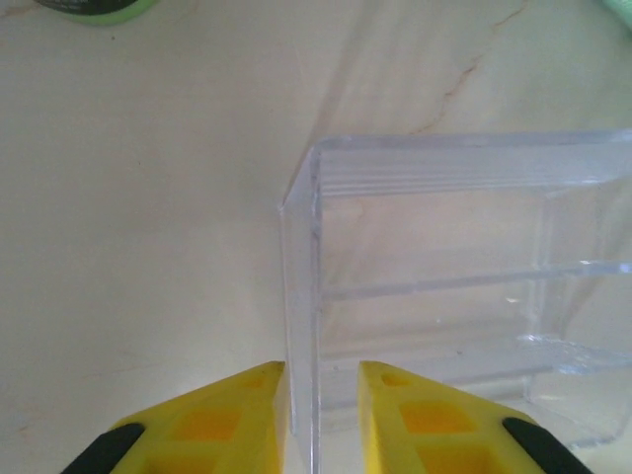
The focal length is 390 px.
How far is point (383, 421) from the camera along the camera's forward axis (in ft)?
0.212

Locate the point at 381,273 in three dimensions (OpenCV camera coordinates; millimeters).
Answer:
(25, 14, 149)

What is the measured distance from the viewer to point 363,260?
0.146 m

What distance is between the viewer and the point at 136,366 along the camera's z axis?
14.1cm

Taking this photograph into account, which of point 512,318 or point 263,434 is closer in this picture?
point 263,434

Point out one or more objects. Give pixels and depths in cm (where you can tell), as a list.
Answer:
- clear plastic box (464, 248)
- cream desk (149, 197): 12.8 cm

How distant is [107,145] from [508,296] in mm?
161

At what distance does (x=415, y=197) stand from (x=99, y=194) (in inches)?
4.27

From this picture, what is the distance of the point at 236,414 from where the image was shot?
0.070 meters

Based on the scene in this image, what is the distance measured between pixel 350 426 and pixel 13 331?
130 mm

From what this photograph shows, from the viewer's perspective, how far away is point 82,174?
0.123 metres

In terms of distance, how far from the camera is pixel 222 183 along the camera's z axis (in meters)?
0.131

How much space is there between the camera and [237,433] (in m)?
0.063

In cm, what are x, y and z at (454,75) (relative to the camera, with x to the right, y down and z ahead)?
(4.9, -5.7, 13.6)

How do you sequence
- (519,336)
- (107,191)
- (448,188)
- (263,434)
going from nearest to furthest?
(263,434) → (107,191) → (448,188) → (519,336)

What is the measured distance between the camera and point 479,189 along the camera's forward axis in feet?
0.484

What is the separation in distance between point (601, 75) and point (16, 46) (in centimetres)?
19.8

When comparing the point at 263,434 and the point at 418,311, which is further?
the point at 418,311
